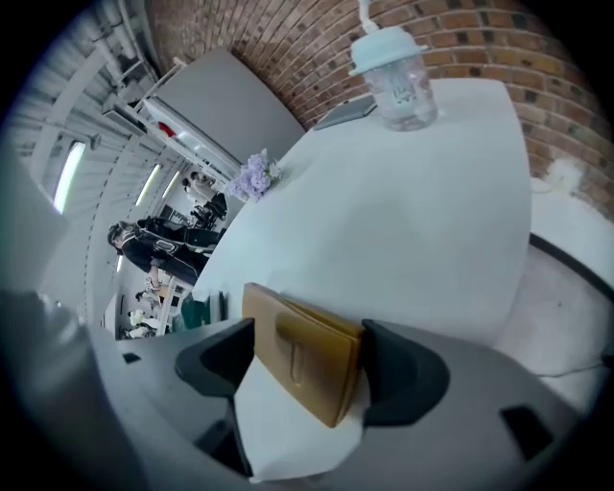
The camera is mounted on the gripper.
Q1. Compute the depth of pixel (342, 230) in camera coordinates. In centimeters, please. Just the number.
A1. 16.0

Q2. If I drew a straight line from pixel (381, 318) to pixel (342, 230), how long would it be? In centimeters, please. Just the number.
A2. 9.8

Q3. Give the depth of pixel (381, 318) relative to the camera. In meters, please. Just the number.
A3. 0.097

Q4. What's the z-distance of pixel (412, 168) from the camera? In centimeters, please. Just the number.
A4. 13.4

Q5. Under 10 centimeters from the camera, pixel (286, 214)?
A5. No.

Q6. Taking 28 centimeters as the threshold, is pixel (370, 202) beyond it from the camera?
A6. No.

